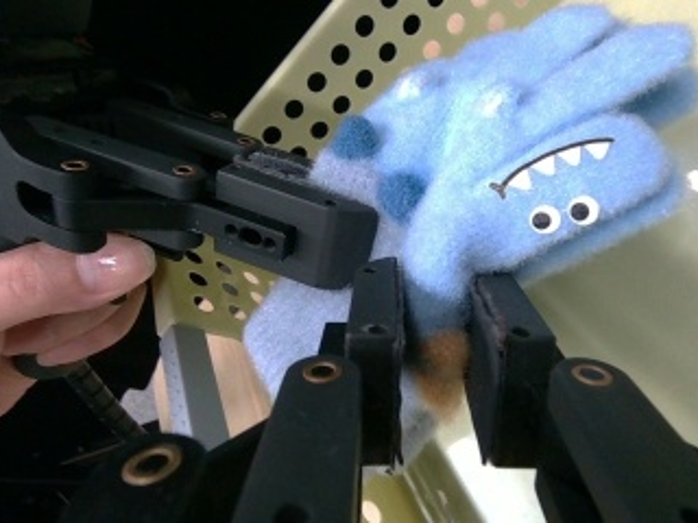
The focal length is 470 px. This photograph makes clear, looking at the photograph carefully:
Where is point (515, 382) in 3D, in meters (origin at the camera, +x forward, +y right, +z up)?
(0.070, 0.025, -0.018)

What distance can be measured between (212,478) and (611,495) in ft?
0.141

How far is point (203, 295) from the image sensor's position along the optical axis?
0.201m

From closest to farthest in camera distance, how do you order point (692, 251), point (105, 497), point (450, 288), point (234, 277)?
1. point (105, 497)
2. point (450, 288)
3. point (692, 251)
4. point (234, 277)

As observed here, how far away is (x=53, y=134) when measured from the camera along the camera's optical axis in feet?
0.384

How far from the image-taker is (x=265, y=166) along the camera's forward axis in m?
0.127

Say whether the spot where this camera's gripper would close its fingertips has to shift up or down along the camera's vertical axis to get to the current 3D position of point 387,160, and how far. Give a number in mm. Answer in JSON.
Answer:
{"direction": "up", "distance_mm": 34}

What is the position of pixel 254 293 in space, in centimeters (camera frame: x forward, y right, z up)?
(22.6, -4.4, -1.5)

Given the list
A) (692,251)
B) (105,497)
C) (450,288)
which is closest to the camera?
(105,497)

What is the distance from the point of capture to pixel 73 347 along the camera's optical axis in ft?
0.571

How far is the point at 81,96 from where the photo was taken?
0.139 meters

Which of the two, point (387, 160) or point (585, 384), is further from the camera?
point (387, 160)

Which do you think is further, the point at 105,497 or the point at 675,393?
the point at 675,393

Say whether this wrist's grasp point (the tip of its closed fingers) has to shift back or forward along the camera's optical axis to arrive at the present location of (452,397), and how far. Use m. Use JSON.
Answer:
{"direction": "back", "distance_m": 0.018}

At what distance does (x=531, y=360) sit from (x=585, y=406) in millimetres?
12

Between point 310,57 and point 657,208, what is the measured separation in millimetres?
155

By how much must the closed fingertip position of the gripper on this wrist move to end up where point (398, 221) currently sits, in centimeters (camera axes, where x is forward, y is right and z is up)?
(0.6, -0.4, 1.9)

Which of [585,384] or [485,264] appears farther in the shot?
[485,264]

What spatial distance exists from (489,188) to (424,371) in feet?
0.144

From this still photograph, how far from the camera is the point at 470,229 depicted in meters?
0.091

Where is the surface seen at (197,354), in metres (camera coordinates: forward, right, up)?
(0.178, -0.055, -0.034)

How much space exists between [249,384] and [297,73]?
16.2 centimetres

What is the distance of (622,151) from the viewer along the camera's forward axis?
0.083 metres

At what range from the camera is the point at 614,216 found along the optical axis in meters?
0.083

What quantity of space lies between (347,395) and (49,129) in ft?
0.340

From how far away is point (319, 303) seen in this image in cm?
12.3

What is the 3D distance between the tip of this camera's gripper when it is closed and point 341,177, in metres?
0.036
